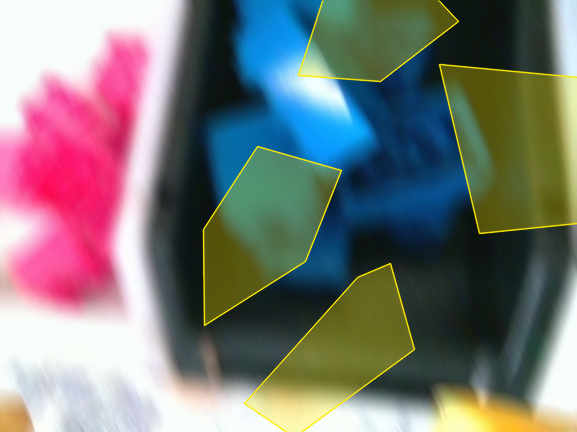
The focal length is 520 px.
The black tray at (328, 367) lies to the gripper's right.
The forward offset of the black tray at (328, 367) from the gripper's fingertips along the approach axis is 6.8 cm.
